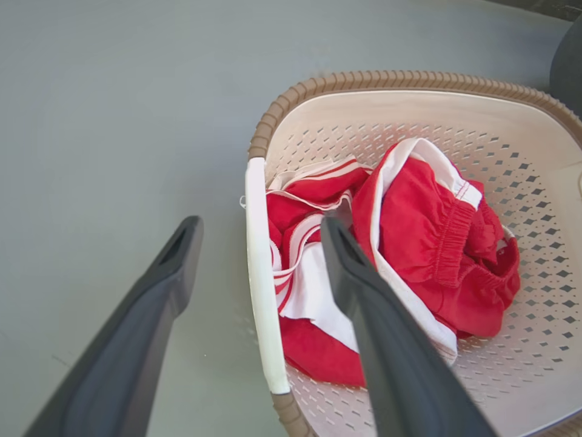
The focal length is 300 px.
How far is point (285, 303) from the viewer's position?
9.51 inches

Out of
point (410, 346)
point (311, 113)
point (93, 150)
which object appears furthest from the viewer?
point (93, 150)

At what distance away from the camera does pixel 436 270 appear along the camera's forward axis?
23.6cm

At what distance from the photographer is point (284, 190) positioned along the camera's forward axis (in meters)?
0.265

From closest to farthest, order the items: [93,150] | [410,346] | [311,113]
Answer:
1. [410,346]
2. [311,113]
3. [93,150]

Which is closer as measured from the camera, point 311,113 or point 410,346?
point 410,346

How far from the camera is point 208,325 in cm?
28.2

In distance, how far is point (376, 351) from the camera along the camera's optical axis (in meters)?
0.069

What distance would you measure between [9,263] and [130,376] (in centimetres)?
28.9

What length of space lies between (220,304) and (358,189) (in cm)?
17.3

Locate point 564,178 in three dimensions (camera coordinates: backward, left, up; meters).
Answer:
(-0.271, -0.231, 0.034)

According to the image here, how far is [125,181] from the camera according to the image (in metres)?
0.286

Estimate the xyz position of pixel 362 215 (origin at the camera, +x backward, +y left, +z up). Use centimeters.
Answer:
(-24.7, -5.7, 0.3)

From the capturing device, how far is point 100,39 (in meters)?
0.294

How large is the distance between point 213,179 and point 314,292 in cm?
15.8

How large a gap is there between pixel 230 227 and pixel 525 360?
280 millimetres

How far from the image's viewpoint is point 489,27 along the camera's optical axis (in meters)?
0.493

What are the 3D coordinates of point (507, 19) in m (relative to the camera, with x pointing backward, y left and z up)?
(-0.491, -0.349, 0.320)

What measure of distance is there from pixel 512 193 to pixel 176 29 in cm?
40.1

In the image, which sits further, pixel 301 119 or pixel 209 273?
pixel 209 273

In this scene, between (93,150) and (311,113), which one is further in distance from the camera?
(93,150)

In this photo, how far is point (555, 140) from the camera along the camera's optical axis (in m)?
0.264

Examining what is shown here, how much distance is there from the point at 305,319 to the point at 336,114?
164 millimetres
